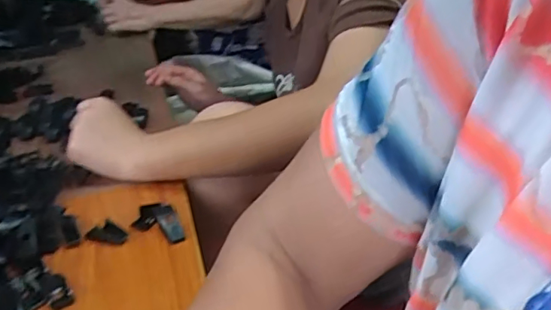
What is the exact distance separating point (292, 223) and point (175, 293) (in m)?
0.173

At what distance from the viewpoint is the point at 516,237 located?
18.5cm

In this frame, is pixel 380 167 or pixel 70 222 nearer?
pixel 380 167

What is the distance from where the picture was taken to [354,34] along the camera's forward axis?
576 mm

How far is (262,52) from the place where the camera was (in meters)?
1.418

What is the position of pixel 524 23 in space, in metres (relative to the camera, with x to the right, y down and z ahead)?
(0.089, -0.047, 0.186)

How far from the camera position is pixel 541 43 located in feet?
0.608

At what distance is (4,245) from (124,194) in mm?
135

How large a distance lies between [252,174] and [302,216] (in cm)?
27.3

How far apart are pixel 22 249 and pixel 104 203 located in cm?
10.3

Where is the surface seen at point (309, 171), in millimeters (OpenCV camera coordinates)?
(19, 10, 292)

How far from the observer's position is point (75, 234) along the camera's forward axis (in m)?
0.499

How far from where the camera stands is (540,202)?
0.591 ft

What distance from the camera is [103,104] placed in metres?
0.595

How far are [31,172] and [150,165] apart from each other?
146 millimetres

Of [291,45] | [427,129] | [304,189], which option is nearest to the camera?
[427,129]

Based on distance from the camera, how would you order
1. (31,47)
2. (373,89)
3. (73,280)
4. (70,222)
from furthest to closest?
(31,47), (70,222), (73,280), (373,89)

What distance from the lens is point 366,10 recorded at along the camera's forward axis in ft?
1.944

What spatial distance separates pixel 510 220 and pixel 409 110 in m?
0.067

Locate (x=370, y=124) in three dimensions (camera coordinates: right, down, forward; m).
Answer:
(0.045, -0.014, 0.245)

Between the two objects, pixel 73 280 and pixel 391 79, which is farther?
pixel 73 280

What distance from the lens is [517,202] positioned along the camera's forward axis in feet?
0.601
